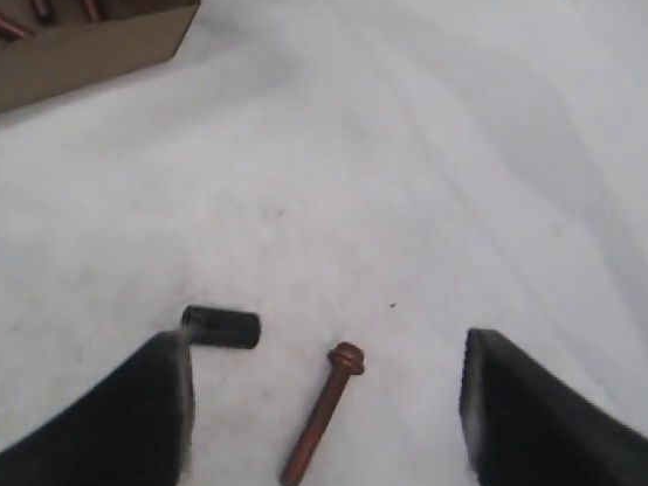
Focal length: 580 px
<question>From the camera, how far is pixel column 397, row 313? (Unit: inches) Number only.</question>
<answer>12</answer>
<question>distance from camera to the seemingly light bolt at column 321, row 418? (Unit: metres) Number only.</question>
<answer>0.26</answer>
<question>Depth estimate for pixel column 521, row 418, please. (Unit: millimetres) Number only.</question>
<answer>92</answer>
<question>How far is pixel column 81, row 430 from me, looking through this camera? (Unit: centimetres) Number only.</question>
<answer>8</answer>
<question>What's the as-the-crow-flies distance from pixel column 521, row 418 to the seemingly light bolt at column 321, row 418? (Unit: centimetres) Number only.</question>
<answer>18</answer>
